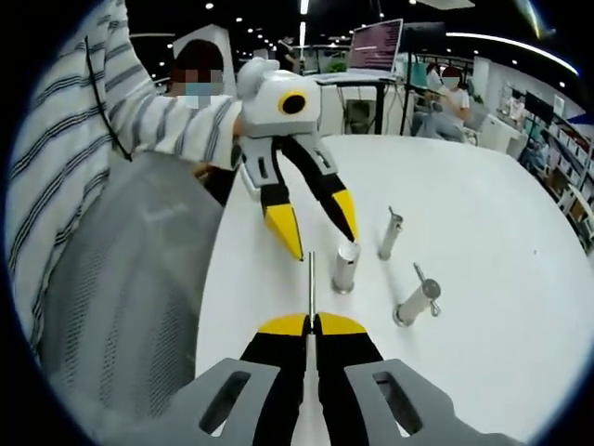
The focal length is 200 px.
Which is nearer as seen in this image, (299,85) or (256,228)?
(299,85)

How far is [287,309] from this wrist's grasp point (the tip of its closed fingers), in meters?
0.071

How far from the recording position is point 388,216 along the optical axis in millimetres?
274

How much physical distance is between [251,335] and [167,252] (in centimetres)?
15.1

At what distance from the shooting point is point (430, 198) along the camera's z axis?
298 millimetres

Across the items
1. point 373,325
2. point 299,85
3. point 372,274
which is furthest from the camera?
point 372,274

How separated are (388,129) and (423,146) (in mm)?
1528

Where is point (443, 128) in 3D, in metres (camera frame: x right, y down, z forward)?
(1.358, -0.978, 1.424)

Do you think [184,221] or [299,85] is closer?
[299,85]

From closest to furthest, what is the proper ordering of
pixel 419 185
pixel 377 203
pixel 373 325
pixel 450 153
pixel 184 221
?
pixel 373 325 < pixel 184 221 < pixel 377 203 < pixel 419 185 < pixel 450 153

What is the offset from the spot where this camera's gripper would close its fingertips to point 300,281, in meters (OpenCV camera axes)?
(-0.011, -0.002, 0.087)

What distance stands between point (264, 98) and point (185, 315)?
256mm

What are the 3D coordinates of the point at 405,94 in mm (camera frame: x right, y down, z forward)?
(901, -1213, 1327)

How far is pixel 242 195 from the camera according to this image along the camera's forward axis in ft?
1.087

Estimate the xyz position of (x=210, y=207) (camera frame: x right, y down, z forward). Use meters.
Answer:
(-0.157, -0.032, 0.293)

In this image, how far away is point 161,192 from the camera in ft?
0.718

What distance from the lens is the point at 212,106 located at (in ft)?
0.684

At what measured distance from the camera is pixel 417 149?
0.445 m

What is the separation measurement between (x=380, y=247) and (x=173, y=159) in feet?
1.076

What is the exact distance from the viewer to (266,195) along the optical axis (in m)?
0.158

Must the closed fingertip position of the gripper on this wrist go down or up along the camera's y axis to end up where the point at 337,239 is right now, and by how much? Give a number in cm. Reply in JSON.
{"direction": "up", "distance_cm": 4.6}

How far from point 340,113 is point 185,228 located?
1.884 meters

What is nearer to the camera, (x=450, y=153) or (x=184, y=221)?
(x=184, y=221)

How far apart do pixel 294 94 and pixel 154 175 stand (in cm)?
22.2

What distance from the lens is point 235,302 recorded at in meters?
0.196

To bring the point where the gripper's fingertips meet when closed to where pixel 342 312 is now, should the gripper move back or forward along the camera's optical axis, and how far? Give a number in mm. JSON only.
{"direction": "forward", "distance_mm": 57}

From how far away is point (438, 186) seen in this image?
0.323 m
